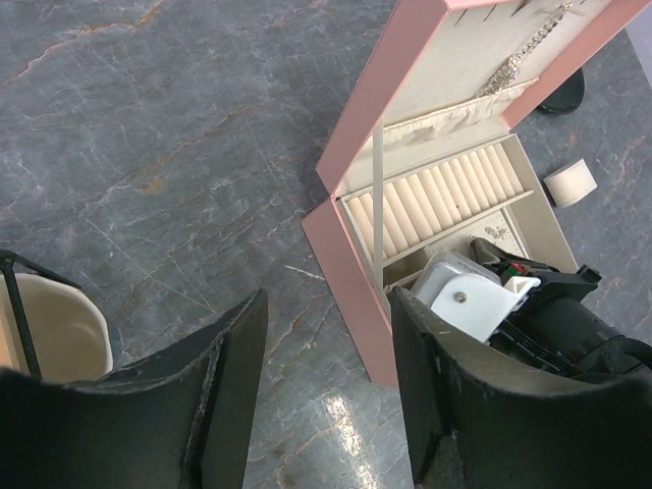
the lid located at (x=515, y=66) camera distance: 30.3 cm
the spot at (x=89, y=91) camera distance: 33.7 cm
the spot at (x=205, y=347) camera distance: 8.8 cm
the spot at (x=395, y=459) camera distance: 37.9 cm
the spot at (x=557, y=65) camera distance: 35.1 cm
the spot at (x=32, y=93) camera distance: 32.0 cm
